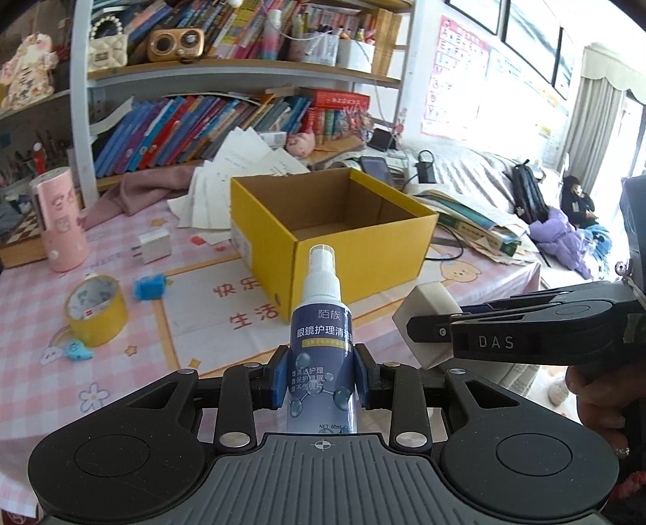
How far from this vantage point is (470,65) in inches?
48.04

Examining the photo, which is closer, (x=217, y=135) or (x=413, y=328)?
(x=413, y=328)

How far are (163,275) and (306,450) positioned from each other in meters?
0.387

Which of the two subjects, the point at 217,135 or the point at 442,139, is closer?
the point at 217,135

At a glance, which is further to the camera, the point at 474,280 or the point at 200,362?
the point at 474,280

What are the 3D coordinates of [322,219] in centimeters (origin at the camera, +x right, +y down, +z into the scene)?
(-0.5, -11.6, 57.6)

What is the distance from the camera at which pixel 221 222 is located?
1.762 feet

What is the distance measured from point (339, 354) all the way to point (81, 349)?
327 millimetres

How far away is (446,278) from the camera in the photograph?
0.499 meters

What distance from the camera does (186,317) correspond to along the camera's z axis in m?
0.350

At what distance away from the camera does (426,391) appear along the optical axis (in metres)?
0.087

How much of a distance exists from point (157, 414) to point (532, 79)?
2684 mm

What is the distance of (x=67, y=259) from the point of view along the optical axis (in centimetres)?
36.7

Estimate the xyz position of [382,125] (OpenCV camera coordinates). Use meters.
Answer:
(0.203, -0.540, 0.952)

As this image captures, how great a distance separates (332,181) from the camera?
1.764ft

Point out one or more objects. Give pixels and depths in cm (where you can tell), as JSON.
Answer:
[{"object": "open yellow cardboard box", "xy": [335, 226]}, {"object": "pink checked tablecloth", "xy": [32, 355]}, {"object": "pink cylinder", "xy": [61, 220]}, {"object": "small blue whistle-like toy", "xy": [79, 350], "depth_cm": 26.0}, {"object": "yellow tape roll", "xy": [97, 309]}, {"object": "dark blue spray bottle", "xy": [322, 335], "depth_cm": 13.2}]

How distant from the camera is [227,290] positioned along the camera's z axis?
1.319 feet

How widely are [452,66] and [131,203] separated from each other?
157.7cm
